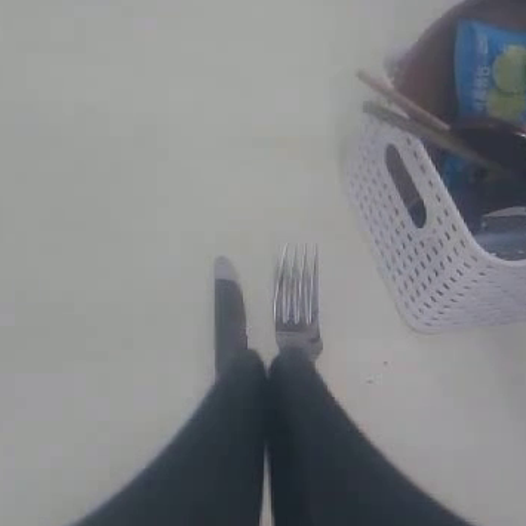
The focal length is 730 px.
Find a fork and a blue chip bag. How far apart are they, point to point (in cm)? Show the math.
Fork: pixel (297, 273), depth ≈ 42.7 cm
Blue chip bag: pixel (501, 65), depth ≈ 40.2 cm
Difference across the image ≈ 16.0 cm
Depth difference = 42.7 - 40.2 = 2.5 cm
Straight-line distance = √(difference across the image² + depth difference²) = √(16.0² + 2.5²) = 16.2 cm
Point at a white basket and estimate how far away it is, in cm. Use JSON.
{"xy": [448, 283], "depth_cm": 37.2}
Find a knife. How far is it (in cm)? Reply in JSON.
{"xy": [227, 295], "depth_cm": 40.2}
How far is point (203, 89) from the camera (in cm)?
49.3
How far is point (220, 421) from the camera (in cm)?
8.8
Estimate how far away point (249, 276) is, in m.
0.42
